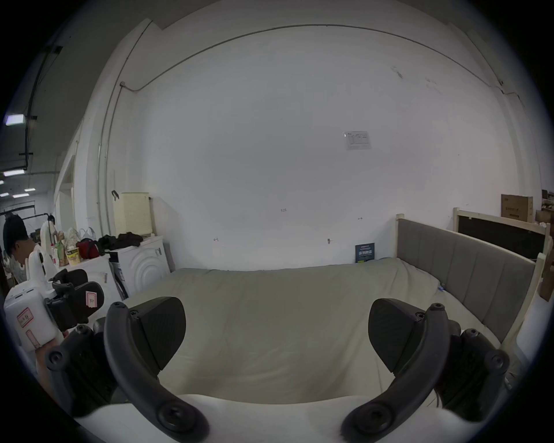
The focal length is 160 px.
Quick one: depth of the spot at pixel (334, 328)? Tell me briefly.
Answer:
The depth is 0.562 m.
How far apart, point to point, are the spot at pixel (327, 300) and the spot at pixel (331, 154)? Tell me briefly.
Answer:
Around 1.055 m, point to point.
Work out how far the spot at pixel (158, 223) is from the camera's viewpoint. Tell me briefly.
Answer:
Approximately 1.564 m.
How far into the scene is the spot at pixel (144, 253), counting from the camera? Tell me briefly.
Answer:
Roughly 1.162 m.
At what distance from the camera does the spot at pixel (299, 144) appear? Tell me briefly.
Answer:
Its depth is about 1.225 m.
